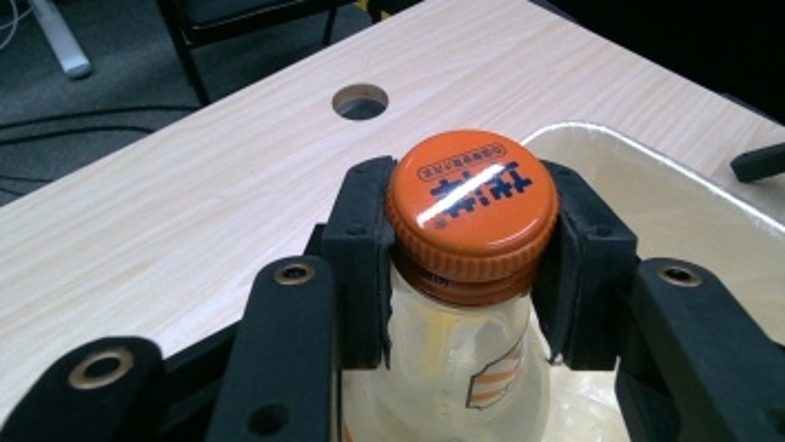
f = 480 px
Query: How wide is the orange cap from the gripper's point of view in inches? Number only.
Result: 1.1
